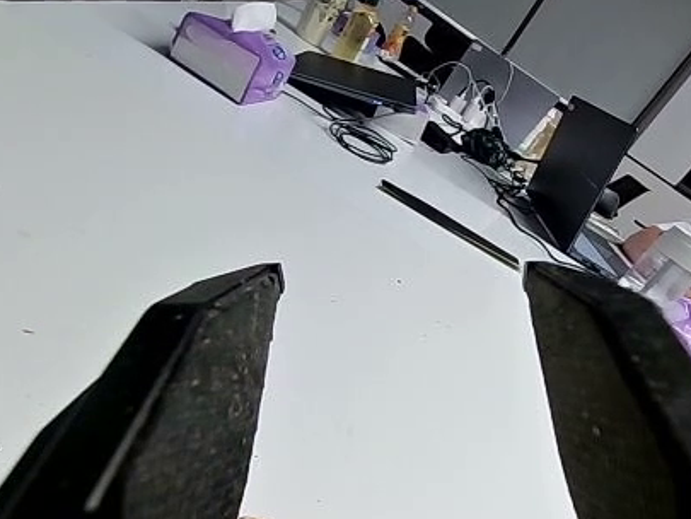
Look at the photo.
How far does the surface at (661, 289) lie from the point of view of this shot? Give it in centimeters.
72.2 centimeters.

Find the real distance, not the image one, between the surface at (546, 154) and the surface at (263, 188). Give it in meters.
0.801 meters.

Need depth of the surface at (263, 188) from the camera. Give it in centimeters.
43.7 centimeters.

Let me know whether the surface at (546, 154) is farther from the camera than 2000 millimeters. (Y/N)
N.

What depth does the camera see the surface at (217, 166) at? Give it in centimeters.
42.4 centimeters.

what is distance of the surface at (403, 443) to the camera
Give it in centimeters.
27.8 centimeters.

